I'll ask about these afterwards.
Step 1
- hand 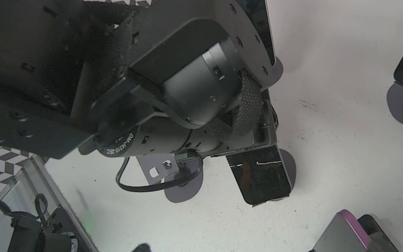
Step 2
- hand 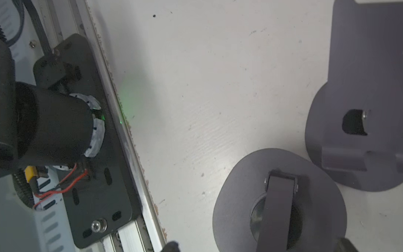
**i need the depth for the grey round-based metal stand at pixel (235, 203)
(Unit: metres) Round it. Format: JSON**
{"estimate_m": 0.16}

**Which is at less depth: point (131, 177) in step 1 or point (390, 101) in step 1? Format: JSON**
{"estimate": "point (390, 101) in step 1"}

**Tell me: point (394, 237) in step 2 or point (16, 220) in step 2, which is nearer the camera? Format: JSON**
{"estimate": "point (394, 237) in step 2"}

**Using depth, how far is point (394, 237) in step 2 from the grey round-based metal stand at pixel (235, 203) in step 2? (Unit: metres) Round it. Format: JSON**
{"estimate_m": 0.11}

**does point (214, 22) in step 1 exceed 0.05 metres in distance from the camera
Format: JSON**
{"estimate": true}

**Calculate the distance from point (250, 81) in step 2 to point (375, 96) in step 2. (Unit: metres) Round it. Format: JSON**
{"estimate_m": 0.12}

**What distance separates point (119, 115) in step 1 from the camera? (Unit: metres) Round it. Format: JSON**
{"estimate_m": 0.16}

